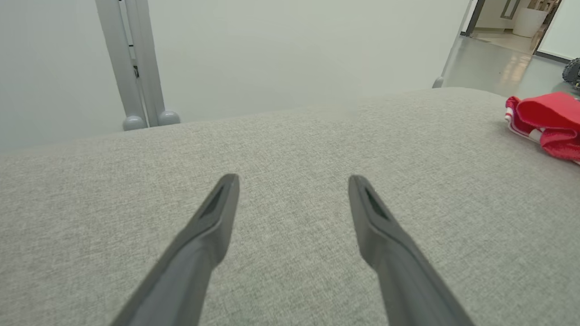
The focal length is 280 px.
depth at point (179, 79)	568 millimeters.
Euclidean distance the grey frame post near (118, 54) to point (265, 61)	300 millimeters.
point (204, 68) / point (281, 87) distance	201 millimeters.
